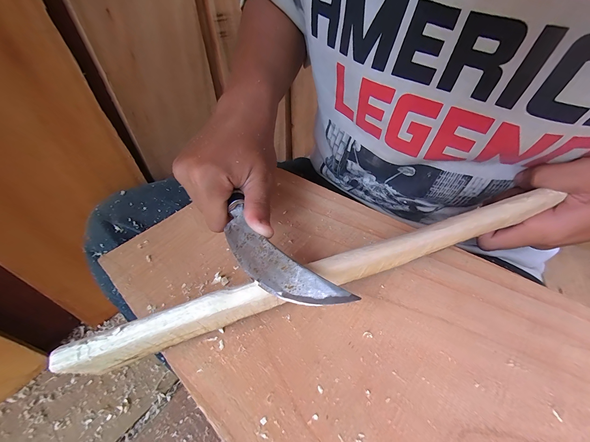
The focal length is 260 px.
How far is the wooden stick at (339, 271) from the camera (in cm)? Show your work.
Endpoints: (47, 370), (560, 194)
Real size ≈ 33.6 cm
Size in the image = √((560 − 47)² + (370 − 194)²) = 542 px
Distance from the camera = focal length × real size ÷ size in the image = 260 × 33.6 ÷ 542 = 16.1 cm
